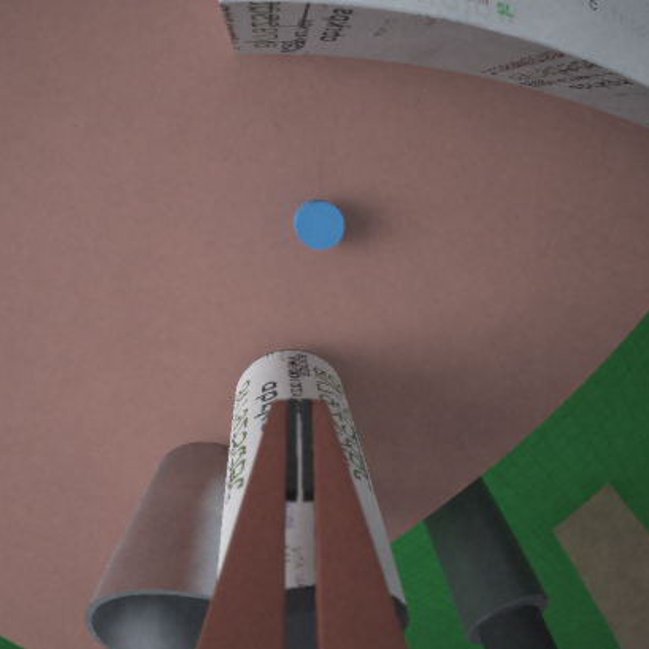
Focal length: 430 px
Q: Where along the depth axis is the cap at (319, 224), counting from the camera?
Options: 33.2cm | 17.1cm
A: 17.1cm
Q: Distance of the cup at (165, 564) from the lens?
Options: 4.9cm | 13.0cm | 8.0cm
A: 13.0cm
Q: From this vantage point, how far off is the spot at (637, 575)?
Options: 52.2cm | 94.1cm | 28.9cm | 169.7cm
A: 94.1cm
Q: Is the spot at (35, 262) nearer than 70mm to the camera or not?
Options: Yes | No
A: No
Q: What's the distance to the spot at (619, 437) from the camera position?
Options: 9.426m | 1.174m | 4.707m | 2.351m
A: 1.174m
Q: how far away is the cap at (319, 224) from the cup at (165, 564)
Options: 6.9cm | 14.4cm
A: 14.4cm
